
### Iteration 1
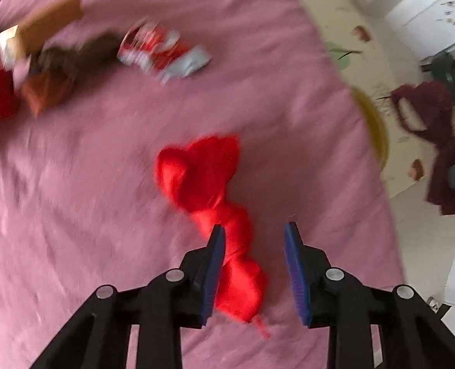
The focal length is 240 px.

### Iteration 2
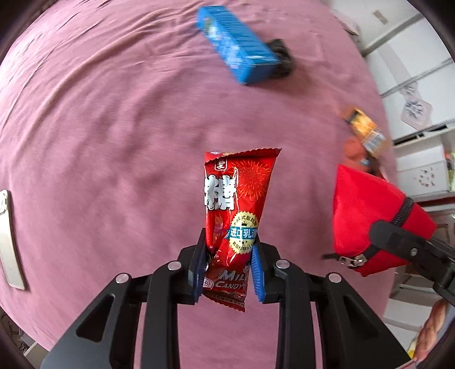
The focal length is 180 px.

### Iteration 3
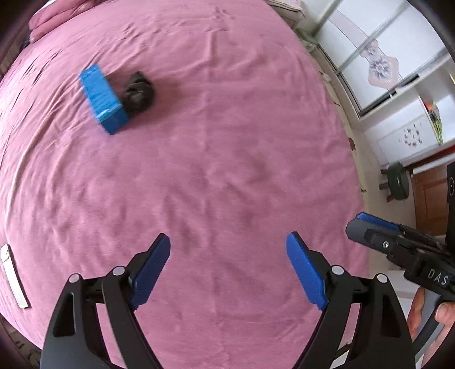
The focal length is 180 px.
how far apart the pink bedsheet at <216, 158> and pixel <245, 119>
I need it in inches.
Roughly 3.8 inches
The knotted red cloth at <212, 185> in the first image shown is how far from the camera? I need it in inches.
Roughly 6.8 inches
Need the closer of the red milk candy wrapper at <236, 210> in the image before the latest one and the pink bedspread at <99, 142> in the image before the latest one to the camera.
The red milk candy wrapper
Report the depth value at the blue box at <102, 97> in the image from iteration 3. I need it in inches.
Roughly 7.8 inches
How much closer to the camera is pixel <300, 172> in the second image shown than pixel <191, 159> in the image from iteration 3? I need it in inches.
2.1 inches
